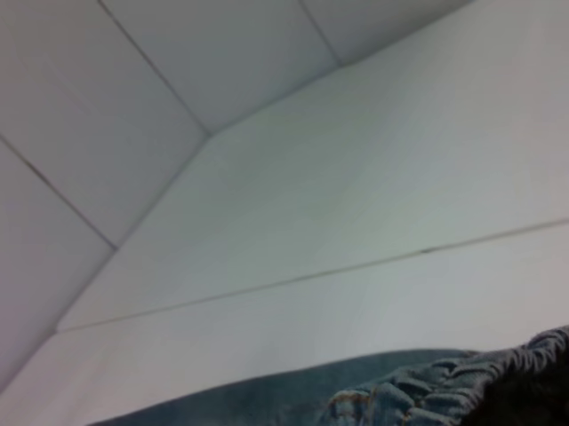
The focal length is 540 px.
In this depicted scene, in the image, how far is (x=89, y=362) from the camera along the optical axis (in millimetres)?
694

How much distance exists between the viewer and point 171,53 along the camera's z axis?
110.6cm

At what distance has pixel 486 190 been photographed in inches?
17.80

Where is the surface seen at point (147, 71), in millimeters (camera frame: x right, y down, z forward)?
(-298, -300, 1134)

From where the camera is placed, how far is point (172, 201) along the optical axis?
1.042 metres

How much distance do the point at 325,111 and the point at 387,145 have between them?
0.264 m

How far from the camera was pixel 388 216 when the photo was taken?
515 mm

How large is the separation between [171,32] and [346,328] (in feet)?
2.734

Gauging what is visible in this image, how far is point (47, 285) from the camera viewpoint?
89.8 cm

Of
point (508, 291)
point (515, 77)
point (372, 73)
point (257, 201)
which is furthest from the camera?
point (372, 73)

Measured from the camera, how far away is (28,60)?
0.947 m

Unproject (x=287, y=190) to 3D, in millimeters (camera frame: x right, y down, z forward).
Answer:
(-3, -32, 724)

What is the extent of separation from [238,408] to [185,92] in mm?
869

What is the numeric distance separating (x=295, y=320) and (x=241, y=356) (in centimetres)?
6.0

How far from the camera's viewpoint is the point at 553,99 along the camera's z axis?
0.495m

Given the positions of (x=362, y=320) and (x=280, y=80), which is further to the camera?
(x=280, y=80)

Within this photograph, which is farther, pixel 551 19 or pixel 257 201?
pixel 257 201
